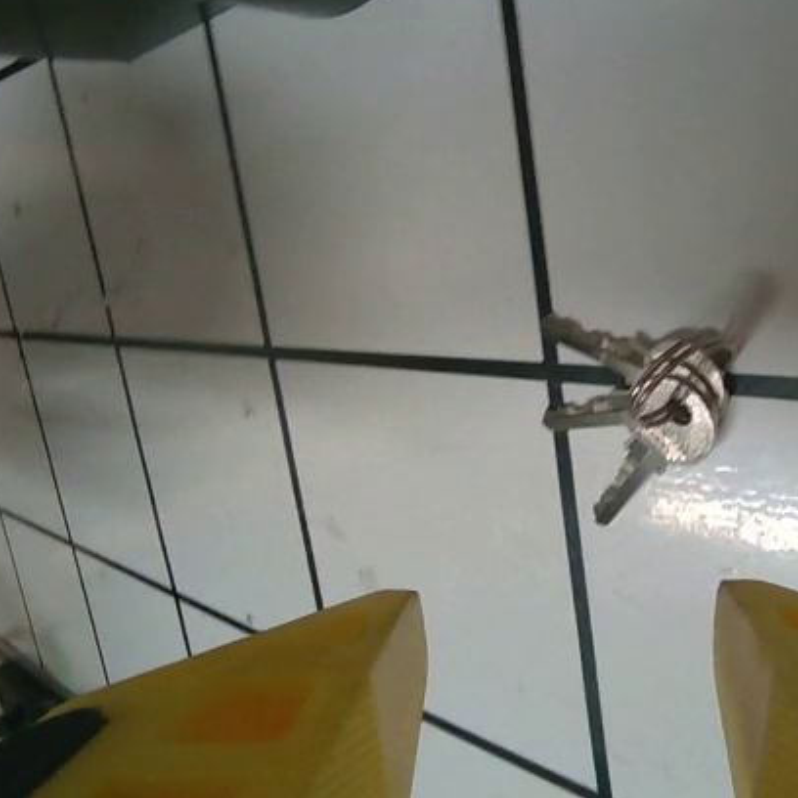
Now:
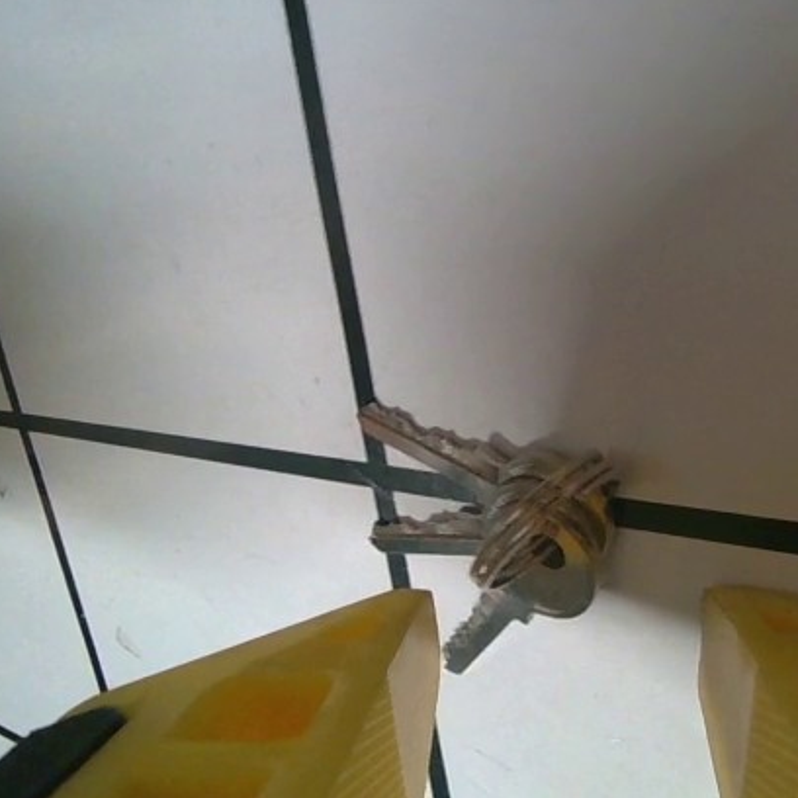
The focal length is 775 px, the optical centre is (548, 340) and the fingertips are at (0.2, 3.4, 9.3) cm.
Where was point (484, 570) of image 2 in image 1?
[629, 435]
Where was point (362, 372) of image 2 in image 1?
[544, 291]
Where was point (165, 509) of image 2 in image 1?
[379, 414]
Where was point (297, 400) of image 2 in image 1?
[492, 317]
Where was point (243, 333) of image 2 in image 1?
[453, 268]
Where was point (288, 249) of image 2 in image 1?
[493, 201]
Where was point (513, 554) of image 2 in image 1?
[653, 412]
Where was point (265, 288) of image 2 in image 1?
[473, 232]
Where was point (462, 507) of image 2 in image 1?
[614, 388]
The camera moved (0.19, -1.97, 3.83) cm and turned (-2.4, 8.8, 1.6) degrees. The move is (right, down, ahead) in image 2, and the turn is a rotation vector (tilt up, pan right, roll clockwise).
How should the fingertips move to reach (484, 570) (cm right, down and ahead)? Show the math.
In image 1: (629, 435)
Lens distortion: small
With the camera's turn undone = (629, 435) rotated by (2.4, -8.8, -1.6) degrees = (512, 401)
Parallax in y = 401 - 570 = -169 px
Pixels from centre = 401 - 340 = 61 px
Depth = (focal length * move down - pixels from centre * move ahead) / parallax = (775 * (-1.97) - 61 * 3.83) / (-169) = (-1526.75 - 233.63) / (-169) = -1760.38 / (-169) = 10.4 cm
Right of the camera = (x - centre x) * depth / focal length = (484 - 548) * 10.4 / 775 = -0.9 cm
Down from the camera = (y - centre y) * depth / focal length = (570 - 340) * 10.4 / 775 = 3.1 cm
Offset = (right, down, depth) - fingertips = (-0.9, 3.1, 10.4) - (0.2, 3.4, 9.3) = (-1.1, -0.3, 1.1) cm
Between the fingers? maybe
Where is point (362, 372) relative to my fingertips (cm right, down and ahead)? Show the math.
In image 1: (544, 291)
Lens distortion: small
With the camera's turn undone = (544, 291) rotated by (2.4, -8.8, -1.6) degrees = (422, 259)
Parallax in y = 259 - 372 = -113 px
Pixels from centre = 259 - 340 = -81 px
Depth = (focal length * move down - pixels from centre * move ahead) / parallax = (775 * (-1.97) - (-81) * 3.83) / (-113) = (-1526.75 - (-310.23)) / (-113) = -1216.52 / (-113) = 10.8 cm
Right of the camera = (x - centre x) * depth / focal length = (362 - 548) * 10.8 / 775 = -2.6 cm
Down from the camera = (y - centre y) * depth / focal length = (372 - 340) * 10.8 / 775 = 0.4 cm
Offset = (right, down, depth) - fingertips = (-2.6, 0.4, 10.8) - (0.2, 3.4, 9.3) = (-2.8, -3.0, 1.5) cm
Between the fingers? no
